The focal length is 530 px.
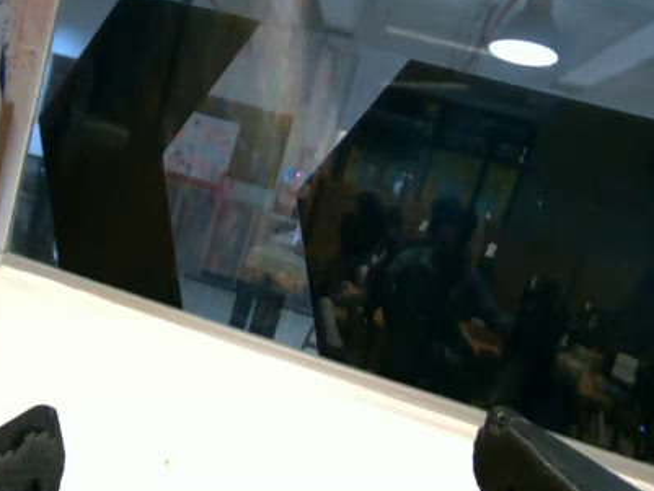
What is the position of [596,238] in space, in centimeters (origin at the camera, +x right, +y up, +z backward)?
(34.2, 0.8, -72.0)

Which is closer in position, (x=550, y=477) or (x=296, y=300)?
(x=550, y=477)

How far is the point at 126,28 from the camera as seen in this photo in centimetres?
72.5

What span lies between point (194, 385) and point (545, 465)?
27.94 inches

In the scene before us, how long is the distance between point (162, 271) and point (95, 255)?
107 millimetres

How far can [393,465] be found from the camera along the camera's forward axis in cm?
72.3

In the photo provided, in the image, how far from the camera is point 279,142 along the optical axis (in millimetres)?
729

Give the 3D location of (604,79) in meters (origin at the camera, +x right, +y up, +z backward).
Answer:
(0.343, 0.208, -0.701)

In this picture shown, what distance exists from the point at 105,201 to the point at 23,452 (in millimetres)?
735

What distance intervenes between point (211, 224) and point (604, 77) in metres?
0.54

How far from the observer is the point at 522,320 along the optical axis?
0.73 meters

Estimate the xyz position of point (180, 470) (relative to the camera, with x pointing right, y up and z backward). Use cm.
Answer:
(-21.3, -32.6, -74.3)

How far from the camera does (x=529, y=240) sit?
2.375ft

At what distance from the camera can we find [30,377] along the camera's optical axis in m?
0.74

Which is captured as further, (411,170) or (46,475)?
(411,170)

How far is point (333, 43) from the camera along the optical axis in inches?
28.06

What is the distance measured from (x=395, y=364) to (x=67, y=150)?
56.6cm

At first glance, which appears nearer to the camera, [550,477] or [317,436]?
[550,477]

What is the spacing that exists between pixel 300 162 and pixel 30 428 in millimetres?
666

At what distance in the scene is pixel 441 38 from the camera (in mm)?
706

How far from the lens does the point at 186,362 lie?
728 millimetres
